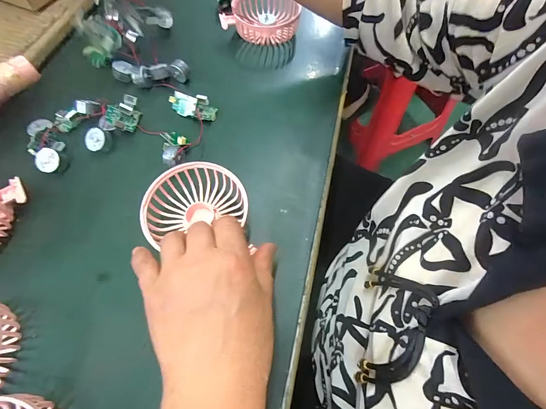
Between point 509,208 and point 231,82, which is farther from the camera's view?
point 231,82

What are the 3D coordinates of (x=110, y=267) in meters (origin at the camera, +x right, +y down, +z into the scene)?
(-0.145, 0.056, 0.261)

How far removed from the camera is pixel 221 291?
0.585ft

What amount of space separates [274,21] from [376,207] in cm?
29.2

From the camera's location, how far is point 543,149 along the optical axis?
171mm

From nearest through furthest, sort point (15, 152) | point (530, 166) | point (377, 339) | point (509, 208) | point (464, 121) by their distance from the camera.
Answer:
point (530, 166)
point (509, 208)
point (464, 121)
point (377, 339)
point (15, 152)

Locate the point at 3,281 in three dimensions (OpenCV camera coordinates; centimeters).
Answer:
(-23.7, 6.8, 25.7)

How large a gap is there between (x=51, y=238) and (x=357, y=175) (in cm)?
49.7

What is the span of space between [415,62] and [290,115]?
0.15 meters

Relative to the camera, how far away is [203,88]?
1.222 feet

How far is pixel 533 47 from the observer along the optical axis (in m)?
0.20

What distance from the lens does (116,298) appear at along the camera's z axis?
248 mm

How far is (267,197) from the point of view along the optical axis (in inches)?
11.64

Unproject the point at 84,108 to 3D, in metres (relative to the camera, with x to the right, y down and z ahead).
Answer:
(-0.209, -0.106, 0.324)

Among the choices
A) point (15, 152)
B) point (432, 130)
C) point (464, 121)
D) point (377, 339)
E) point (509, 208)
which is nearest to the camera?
point (509, 208)

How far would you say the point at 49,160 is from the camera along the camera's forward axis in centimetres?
29.5

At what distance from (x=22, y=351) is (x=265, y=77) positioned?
37.6cm

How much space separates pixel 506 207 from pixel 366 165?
95.1 centimetres

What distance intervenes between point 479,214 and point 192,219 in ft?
0.78

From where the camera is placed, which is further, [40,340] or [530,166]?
[40,340]

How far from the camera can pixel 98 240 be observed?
0.892 ft

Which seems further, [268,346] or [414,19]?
[414,19]

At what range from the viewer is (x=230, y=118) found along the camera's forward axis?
0.36 m
